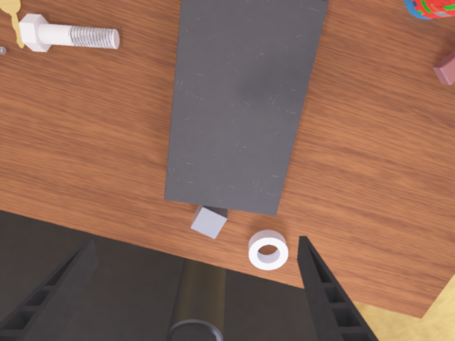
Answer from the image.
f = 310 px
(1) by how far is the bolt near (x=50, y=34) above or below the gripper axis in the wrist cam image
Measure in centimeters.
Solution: up: 6.8
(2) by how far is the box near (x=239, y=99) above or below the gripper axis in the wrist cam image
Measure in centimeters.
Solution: up: 0.7
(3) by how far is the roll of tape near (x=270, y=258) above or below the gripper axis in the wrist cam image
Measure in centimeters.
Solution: down: 22.1
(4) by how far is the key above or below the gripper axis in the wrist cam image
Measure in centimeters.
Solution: up: 8.9
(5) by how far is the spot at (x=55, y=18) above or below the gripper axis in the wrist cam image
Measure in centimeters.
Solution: up: 8.2
